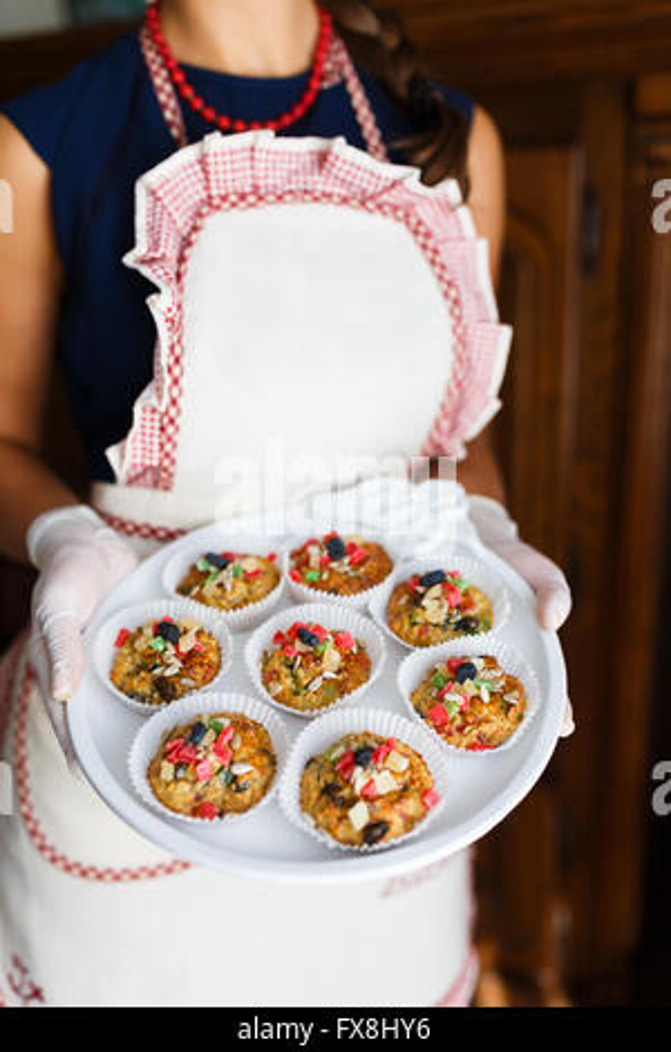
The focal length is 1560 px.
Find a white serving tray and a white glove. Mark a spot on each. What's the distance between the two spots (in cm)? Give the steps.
White serving tray: at (269, 827), depth ≈ 92.5 cm
White glove: at (70, 598), depth ≈ 99.9 cm
Difference across the image ≈ 18.6 cm
Depth difference = 99.9 - 92.5 = 7.4 cm
Straight-line distance = sqrt(difference across the image^2 + depth difference^2) = sqrt(18.6^2 + 7.4^2) = 20.0 cm
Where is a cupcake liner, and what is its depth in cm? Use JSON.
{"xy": [336, 733], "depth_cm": 98.3}
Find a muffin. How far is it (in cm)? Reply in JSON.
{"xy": [367, 791], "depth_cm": 93.5}
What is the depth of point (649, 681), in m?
1.45
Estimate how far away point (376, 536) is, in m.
1.11
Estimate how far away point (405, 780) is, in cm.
94.3
